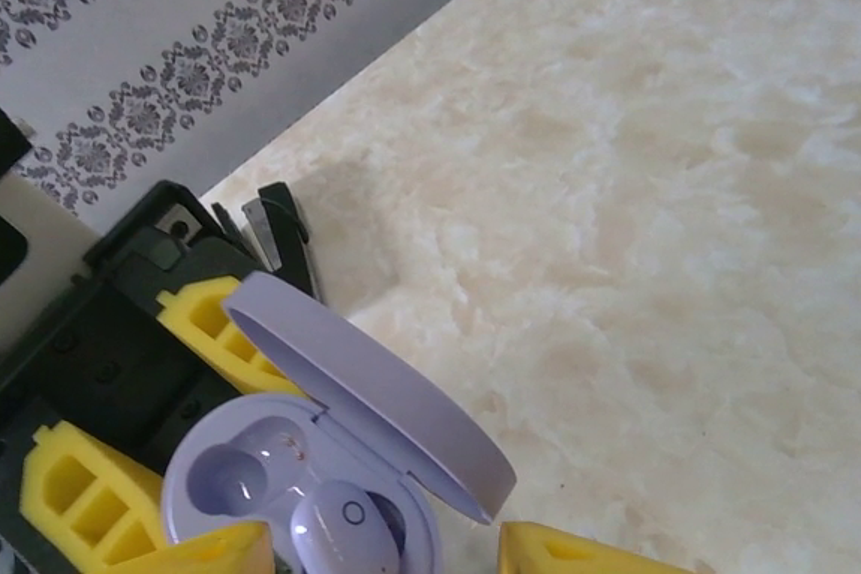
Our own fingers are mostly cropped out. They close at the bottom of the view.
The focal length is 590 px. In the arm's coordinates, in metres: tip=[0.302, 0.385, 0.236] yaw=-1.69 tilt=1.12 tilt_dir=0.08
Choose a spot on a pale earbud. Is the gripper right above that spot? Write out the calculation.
Pale earbud: at (343, 540)
Where the gripper would land: (404, 564)
Gap right in the image: about -0.008 m
Gap up in the image: about 0.003 m
Image right, in the arm's axes = (cos(yaw), sin(yaw)) = (cos(-1.69), sin(-1.69)) = (-0.119, -0.993)
Image up, in the arm's axes = (-sin(yaw), cos(yaw)) = (0.993, -0.119)
Move = gap right * image right + gap up * image up = -0.008 * (-0.119, -0.993) + 0.003 * (0.993, -0.119) = (0.004, 0.008) m
Target = tip + move = (0.302, 0.385) + (0.004, 0.008) = (0.306, 0.393) m
Length of the move = sqrt(0.004^2 + 0.008^2) = 0.009 m
Lined up (within 0.02 m)? 0.009 < 0.02, so yes
